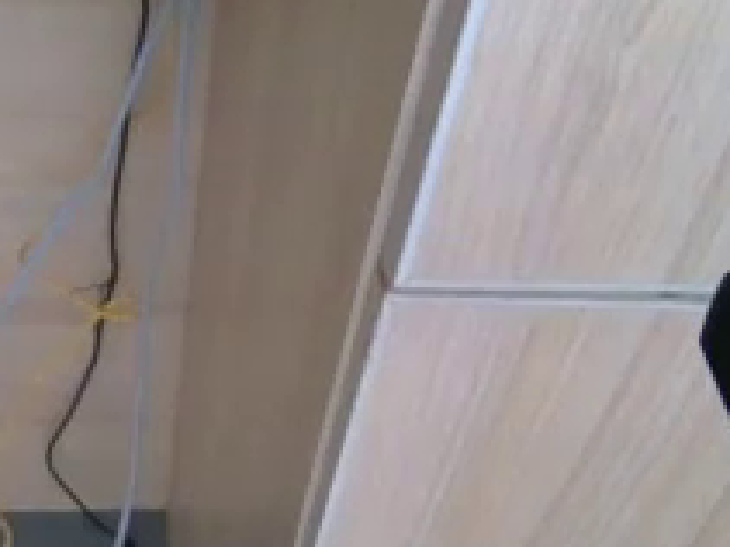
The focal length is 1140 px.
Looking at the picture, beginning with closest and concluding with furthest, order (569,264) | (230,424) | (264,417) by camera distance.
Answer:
(569,264) < (264,417) < (230,424)

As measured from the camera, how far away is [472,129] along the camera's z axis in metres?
0.361

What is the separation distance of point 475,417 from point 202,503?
432 mm

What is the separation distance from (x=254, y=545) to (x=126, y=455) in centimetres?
59.3

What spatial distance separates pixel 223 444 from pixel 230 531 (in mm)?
58

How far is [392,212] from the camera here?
0.384m

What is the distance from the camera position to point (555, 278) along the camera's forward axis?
41.8 cm

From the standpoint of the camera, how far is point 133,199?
3.010 feet

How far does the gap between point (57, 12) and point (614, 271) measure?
0.526 metres

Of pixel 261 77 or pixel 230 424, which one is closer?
pixel 261 77

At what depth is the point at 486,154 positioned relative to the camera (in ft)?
1.212

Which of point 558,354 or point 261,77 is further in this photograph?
point 261,77

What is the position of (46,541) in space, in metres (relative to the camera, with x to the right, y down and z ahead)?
(-0.347, 0.294, 1.170)

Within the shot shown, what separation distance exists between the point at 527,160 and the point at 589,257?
5.6cm

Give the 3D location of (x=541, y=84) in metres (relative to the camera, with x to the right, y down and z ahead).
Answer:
(0.051, -0.055, 0.354)

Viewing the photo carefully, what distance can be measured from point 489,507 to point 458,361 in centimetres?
8.8

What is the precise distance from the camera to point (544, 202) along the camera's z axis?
39.0 centimetres

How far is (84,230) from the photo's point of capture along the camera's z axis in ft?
3.079

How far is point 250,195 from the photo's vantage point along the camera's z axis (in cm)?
63.1

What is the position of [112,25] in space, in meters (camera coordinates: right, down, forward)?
(-0.186, -0.179, 0.814)

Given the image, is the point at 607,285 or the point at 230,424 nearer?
the point at 607,285

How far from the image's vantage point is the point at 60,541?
3.850ft

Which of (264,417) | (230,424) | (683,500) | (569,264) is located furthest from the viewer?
(230,424)
